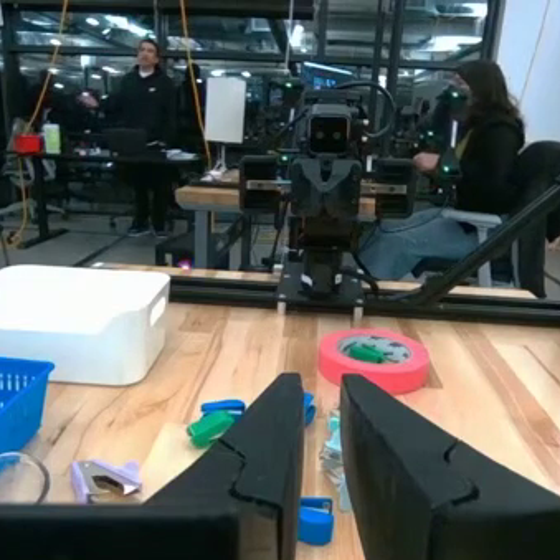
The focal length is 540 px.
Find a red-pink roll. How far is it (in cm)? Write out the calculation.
Location: (400, 377)
Edge pixels: (320, 349), (429, 369)
Size in pixels = √((429 - 320)² + (369 - 349)²) = 111 px
Actual size ≈ 11.4 cm
Depth = focal length · actual size / size in pixels = 540 · 11.4 / 111 = 55.5 cm
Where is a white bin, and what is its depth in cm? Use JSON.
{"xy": [111, 327], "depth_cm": 49.8}
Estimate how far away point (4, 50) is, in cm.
448.5
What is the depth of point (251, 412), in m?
0.086
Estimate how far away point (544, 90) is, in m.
4.415
